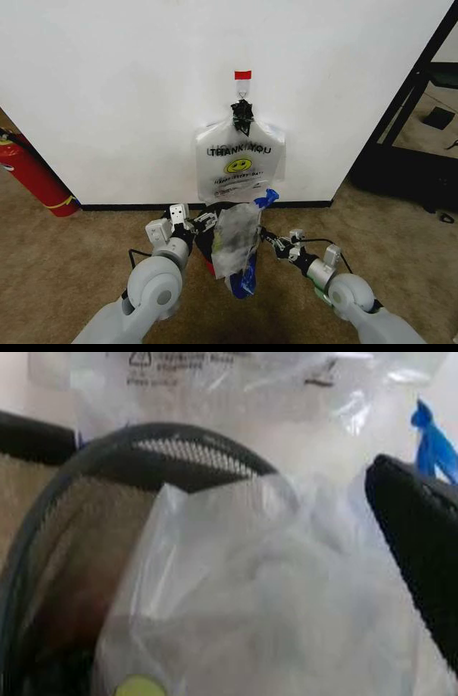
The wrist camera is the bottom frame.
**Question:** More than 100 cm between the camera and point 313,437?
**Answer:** no

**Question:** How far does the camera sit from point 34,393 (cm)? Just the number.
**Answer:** 47.9

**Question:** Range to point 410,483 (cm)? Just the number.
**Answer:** 11.7

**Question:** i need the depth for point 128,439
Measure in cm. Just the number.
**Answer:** 28.5

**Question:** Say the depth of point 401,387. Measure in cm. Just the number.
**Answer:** 50.7

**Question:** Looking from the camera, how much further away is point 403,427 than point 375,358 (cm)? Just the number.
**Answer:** 14.3

